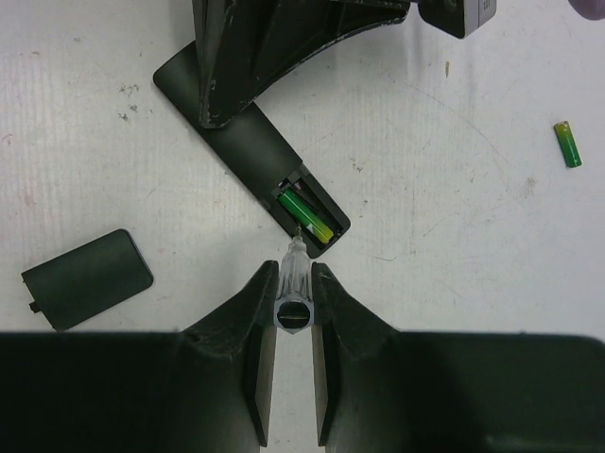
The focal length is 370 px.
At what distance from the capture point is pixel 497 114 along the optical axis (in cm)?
31.0

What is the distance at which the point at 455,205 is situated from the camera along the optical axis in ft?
0.978

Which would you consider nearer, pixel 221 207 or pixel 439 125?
pixel 221 207

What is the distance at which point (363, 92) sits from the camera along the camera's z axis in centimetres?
26.5

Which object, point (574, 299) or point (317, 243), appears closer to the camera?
point (317, 243)

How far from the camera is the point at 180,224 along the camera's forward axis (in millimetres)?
224

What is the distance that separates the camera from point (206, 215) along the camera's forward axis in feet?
0.753

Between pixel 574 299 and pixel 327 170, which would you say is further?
pixel 574 299

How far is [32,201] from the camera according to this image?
197 millimetres

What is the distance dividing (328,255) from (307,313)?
0.143 metres

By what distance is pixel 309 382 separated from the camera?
0.259m

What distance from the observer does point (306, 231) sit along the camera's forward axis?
0.242 meters

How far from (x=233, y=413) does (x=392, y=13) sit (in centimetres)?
20.2

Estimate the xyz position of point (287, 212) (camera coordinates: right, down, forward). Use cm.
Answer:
(-0.8, -0.8, 23.8)

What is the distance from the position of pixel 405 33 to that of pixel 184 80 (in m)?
0.169

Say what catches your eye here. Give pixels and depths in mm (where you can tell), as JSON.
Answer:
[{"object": "black battery cover", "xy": [87, 278], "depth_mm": 202}, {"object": "black remote control", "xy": [248, 143], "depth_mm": 224}, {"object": "clear-handled screwdriver", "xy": [292, 288]}]

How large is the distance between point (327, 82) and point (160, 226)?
14.6cm

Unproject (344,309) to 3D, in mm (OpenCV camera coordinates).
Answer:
(11, 21, 95)
